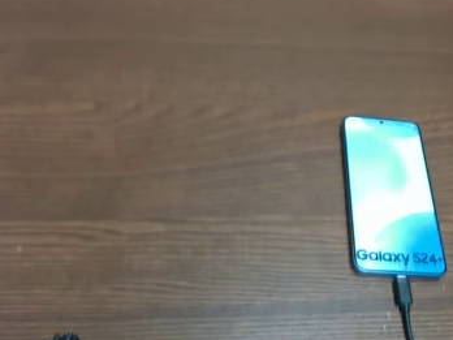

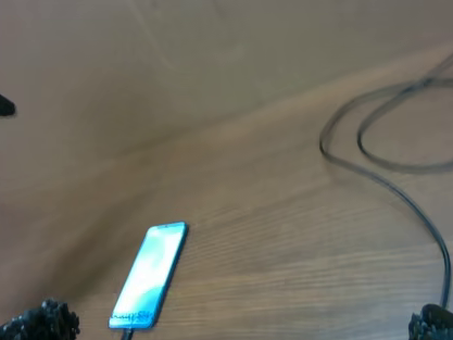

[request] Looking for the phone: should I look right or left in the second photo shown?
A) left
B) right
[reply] A
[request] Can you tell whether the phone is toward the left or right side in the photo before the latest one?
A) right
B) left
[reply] A
